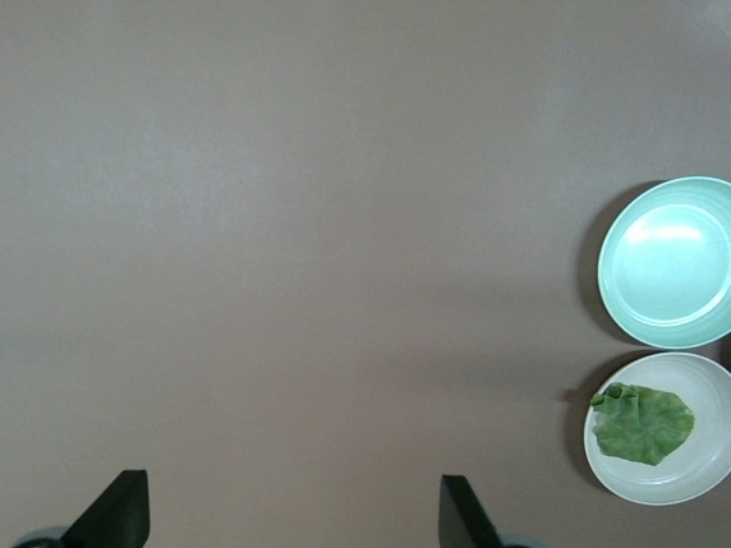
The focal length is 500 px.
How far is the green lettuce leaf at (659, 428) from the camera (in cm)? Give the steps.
Real span: about 10.5 cm
Edges: (606, 417), (689, 435)
Apparent span = sqrt((689 - 606)^2 + (435 - 417)^2) = 85 px
Depth = focal length * real span / apparent span = 500 * 10.5 / 85 = 61.8 cm
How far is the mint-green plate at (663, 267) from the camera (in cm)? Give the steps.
Real span: about 19.2 cm
Edges: (664, 183), (664, 348)
Apparent span = 348 - 183 = 165 px
Depth = focal length * real span / apparent span = 500 * 19.2 / 165 = 58.2 cm
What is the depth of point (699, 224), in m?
0.574
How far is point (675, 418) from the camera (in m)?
0.600
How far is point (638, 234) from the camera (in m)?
0.576
